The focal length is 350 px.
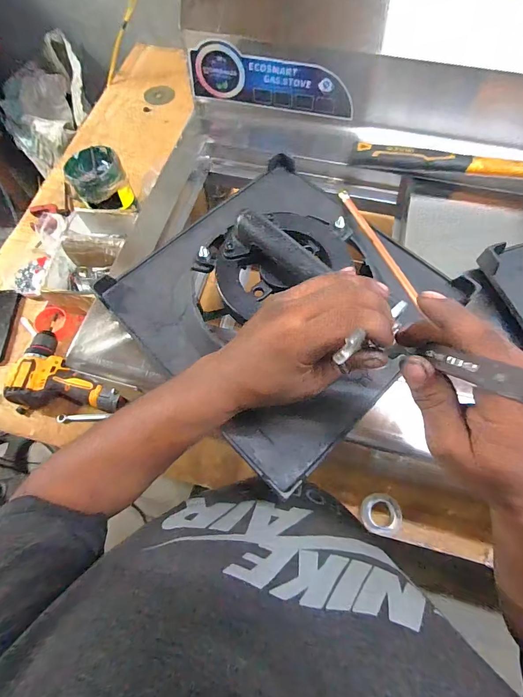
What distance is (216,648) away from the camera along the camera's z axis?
187 mm

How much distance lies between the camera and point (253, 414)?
1.117 feet

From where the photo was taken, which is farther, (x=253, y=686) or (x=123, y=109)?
(x=123, y=109)

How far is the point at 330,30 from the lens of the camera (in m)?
0.43

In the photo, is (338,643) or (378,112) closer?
(338,643)

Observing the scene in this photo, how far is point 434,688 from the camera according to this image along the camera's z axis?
0.614ft

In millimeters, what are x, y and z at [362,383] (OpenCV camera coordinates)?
(98, 34, 343)

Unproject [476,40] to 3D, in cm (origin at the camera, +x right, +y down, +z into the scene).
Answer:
(26.7, -38.3, 43.7)

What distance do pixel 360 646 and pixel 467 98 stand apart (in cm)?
62.2

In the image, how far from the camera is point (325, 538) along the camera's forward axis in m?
0.31

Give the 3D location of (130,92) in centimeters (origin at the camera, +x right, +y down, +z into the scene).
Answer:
(-38.0, -74.6, 102.2)

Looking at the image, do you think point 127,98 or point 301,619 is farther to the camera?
point 127,98

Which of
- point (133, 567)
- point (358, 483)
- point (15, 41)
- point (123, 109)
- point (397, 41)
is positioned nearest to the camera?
point (133, 567)

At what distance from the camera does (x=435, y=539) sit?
0.56 metres

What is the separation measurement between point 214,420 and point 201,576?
0.10 m

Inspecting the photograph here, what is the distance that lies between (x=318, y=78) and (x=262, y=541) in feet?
1.82

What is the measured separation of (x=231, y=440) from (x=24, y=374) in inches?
19.12

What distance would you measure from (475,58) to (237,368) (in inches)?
20.17

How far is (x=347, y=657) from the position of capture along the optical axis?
197mm

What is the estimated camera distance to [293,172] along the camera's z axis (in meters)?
0.46

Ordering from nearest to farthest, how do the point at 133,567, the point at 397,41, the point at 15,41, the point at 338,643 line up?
1. the point at 338,643
2. the point at 133,567
3. the point at 397,41
4. the point at 15,41

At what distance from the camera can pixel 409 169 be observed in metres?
0.46

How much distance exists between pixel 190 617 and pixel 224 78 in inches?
24.02
